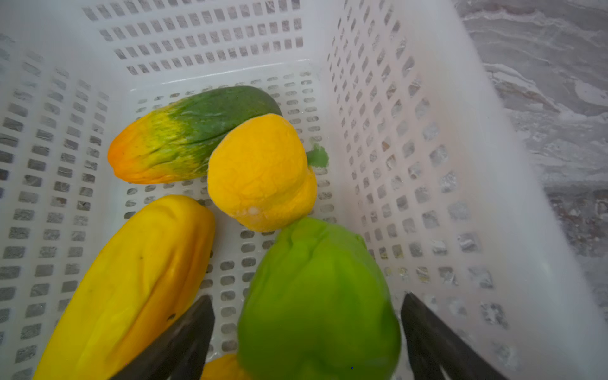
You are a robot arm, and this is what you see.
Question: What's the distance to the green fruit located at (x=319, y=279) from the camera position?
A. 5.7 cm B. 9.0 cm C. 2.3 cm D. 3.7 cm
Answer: B.

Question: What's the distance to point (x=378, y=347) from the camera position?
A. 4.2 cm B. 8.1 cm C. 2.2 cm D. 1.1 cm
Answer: B.

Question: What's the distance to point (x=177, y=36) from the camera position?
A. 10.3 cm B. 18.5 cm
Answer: B.

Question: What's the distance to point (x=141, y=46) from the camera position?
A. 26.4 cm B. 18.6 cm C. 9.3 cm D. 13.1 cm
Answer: B.

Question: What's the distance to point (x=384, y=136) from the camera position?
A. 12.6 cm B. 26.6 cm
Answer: A.

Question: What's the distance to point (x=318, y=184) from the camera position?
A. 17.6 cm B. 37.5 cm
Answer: A.

